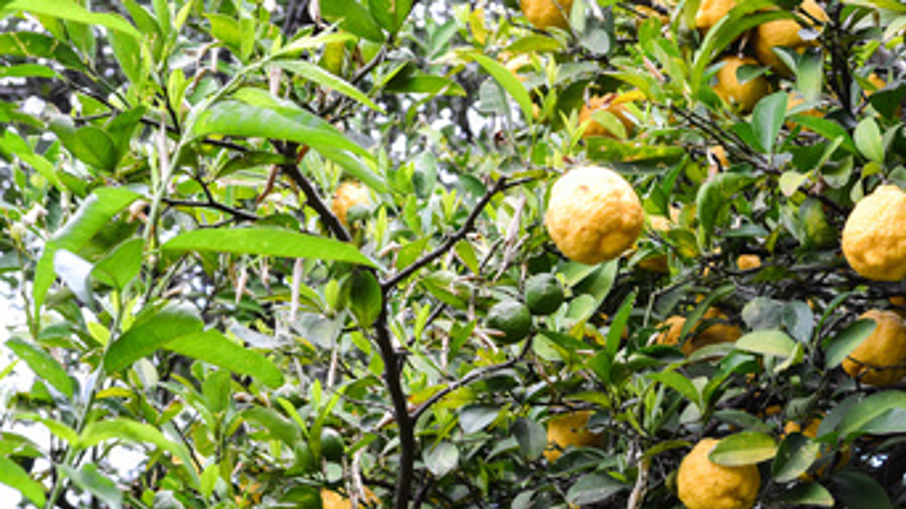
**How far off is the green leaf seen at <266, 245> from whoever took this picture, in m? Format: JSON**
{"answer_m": 0.90}

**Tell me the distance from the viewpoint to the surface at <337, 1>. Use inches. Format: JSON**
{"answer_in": 56}

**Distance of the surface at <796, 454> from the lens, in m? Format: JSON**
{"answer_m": 1.54}

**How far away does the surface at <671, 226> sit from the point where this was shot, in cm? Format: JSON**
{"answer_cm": 172}

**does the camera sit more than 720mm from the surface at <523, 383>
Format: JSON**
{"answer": true}

